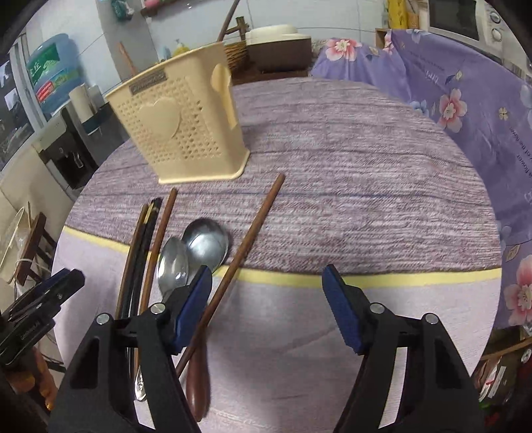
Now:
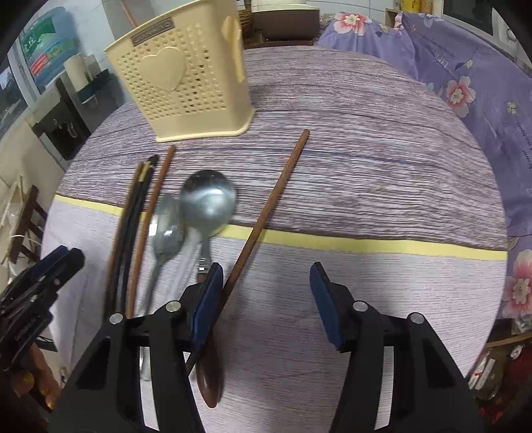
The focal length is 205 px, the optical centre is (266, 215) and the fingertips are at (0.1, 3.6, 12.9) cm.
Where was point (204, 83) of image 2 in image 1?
[199, 131]
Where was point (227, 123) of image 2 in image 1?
[223, 168]
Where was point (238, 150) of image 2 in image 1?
[233, 194]
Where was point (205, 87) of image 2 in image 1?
[200, 135]
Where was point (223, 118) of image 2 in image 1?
[219, 163]
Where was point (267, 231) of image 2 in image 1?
[259, 272]
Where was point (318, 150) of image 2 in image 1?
[307, 192]
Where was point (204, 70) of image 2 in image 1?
[198, 120]
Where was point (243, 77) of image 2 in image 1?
[235, 122]
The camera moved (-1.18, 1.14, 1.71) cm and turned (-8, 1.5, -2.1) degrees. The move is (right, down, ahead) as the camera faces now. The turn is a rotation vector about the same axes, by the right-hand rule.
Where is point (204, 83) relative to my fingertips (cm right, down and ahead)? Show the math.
Same point in image 1: (199, 131)
Lens distortion: too large to triangulate
Depth ≈ 16.1 cm
Right of the camera ≈ -5.9 cm
Down from the camera ≈ -12.6 cm
Offset = (right, down, depth) - fingertips = (-5.9, -12.6, 16.1) - (0.1, 3.6, 12.9) = (-6.0, -16.2, 3.2) cm
If I closed now, would that point be between the fingertips? no
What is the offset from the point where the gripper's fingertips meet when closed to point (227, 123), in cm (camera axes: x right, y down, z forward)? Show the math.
Same point in image 1: (223, 168)
Lens distortion: too large to triangulate
Depth ≈ 20.5 cm
Right of the camera ≈ -4.3 cm
Down from the camera ≈ -9.9 cm
Offset = (right, down, depth) - fingertips = (-4.3, -9.9, 20.5) - (0.1, 3.6, 12.9) = (-4.4, -13.5, 7.6) cm
If I closed now, would that point be between the fingertips? no
